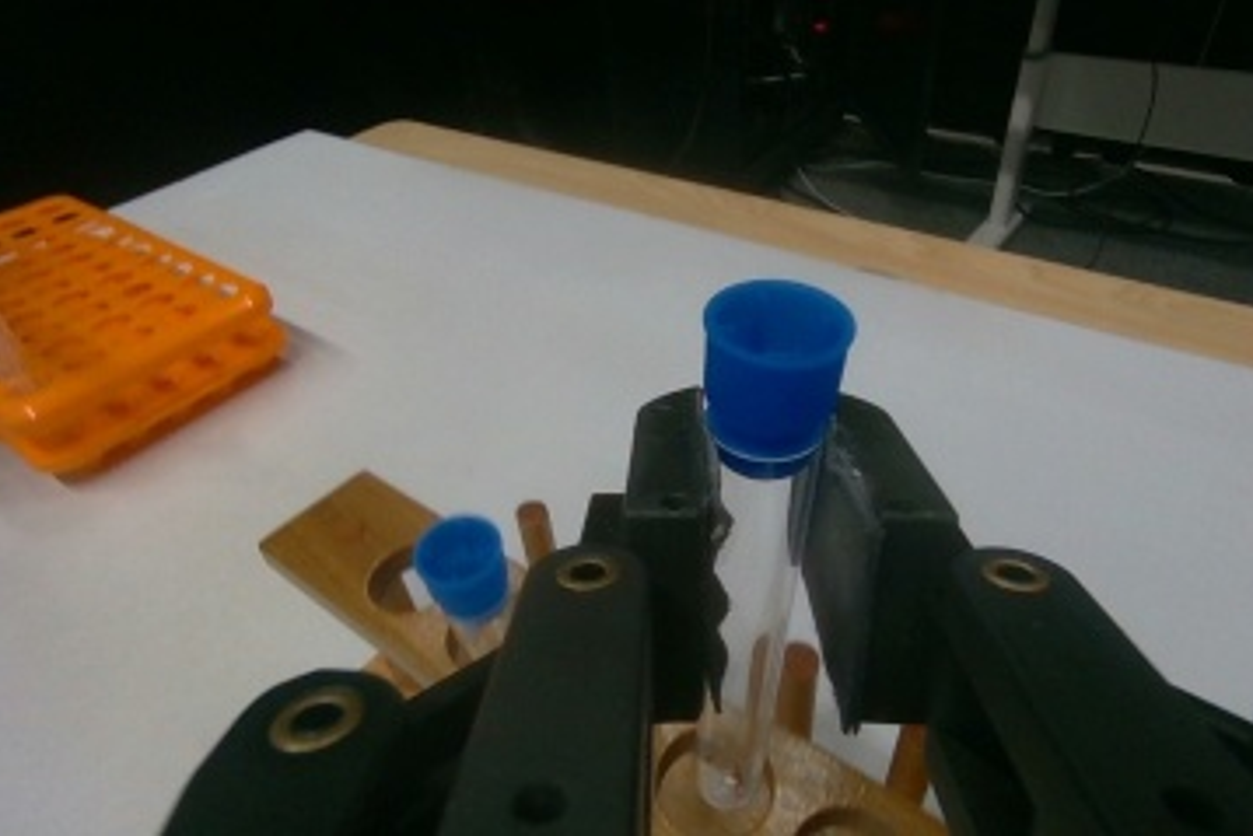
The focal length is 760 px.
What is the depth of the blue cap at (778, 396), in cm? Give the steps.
True span ≈ 1.9 cm
Edge pixels: (778, 281), (778, 473)
Span in pixels = 473 − 281 = 192 px
Distance = focal length × true span / span in pixels = 760 × 1.9 / 192 = 7.5 cm
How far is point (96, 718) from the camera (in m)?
0.26
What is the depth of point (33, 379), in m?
0.33
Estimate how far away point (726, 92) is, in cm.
161.9
